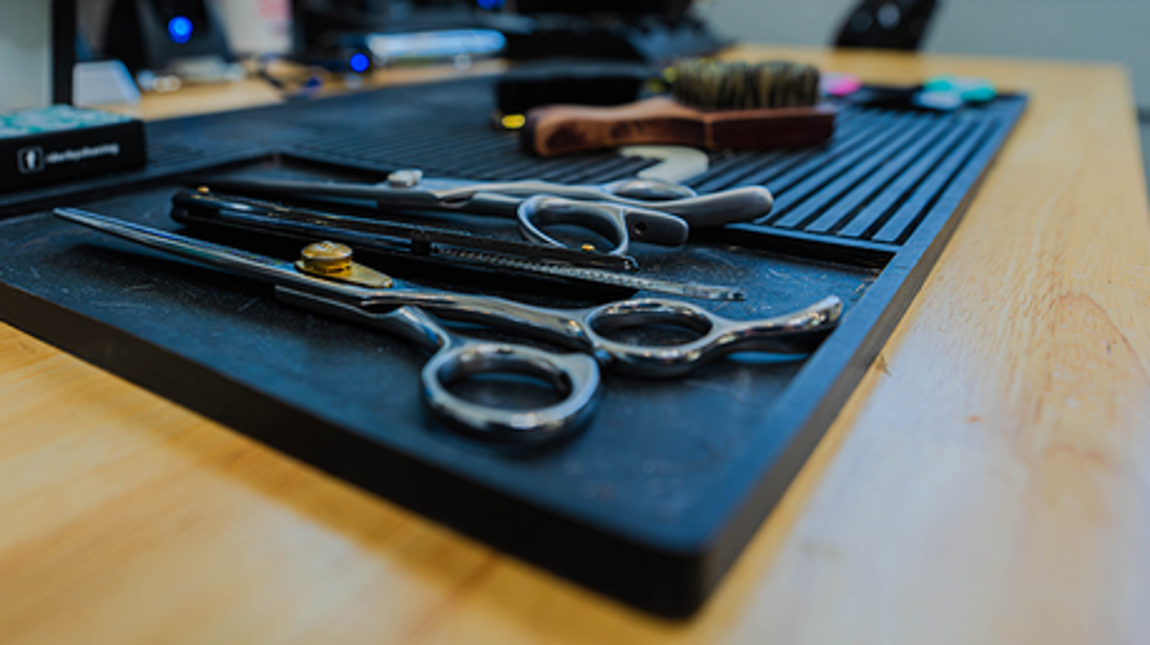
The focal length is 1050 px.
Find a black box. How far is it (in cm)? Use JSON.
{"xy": [28, 146], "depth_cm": 35.9}
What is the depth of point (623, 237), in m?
0.302
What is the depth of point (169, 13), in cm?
64.2
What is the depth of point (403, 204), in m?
0.340
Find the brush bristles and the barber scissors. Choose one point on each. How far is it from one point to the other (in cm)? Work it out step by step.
Brush bristles: pixel (744, 84), depth ≈ 45.5 cm
Barber scissors: pixel (500, 314), depth ≈ 24.4 cm
Difference across the image ≈ 12.7 cm
Depth difference = 45.5 - 24.4 = 21.1 cm
Total distance = √(difference across the image² + depth difference²) = √(12.7² + 21.1²) = 24.6 cm
